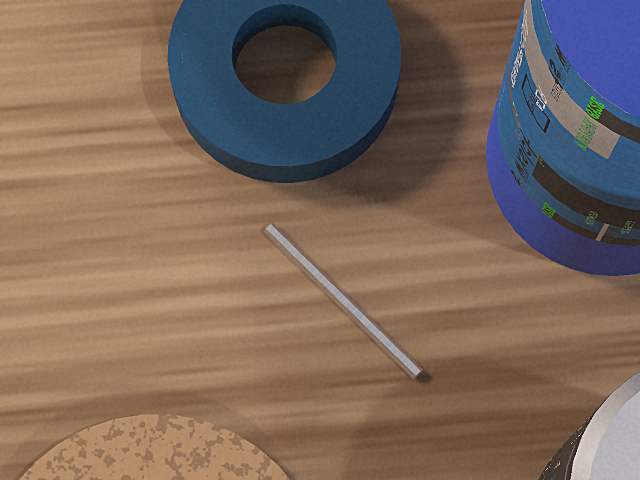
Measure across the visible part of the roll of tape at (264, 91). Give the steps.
True span ≈ 6.7 cm
Endpoints: (173, 91), (396, 91)
Span in pixels = 396 - 173 = 223 px
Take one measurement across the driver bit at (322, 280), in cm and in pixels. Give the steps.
True span ≈ 6.5 cm
Endpoints: (267, 226), (418, 374)
Span in pixels = √((418 - 267)² + (374 - 226)²) = 211 px
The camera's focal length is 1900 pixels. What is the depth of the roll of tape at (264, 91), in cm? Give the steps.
Distance from the camera = focal length × true span / span in pixels = 1900 × 6.7 / 223 = 57.1 cm
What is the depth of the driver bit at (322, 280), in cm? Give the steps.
Distance from the camera = focal length × true span / span in pixels = 1900 × 6.5 / 211 = 58.5 cm
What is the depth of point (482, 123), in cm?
58.9
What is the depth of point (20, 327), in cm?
57.4
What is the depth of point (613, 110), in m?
0.44
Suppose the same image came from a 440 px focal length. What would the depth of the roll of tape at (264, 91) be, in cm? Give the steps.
Distance from the camera = focal length × true span / span in pixels = 440 × 6.7 / 223 = 13.2 cm
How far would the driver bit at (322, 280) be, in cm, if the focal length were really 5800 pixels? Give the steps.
Distance from the camera = focal length × true span / span in pixels = 5800 × 6.5 / 211 = 178.7 cm
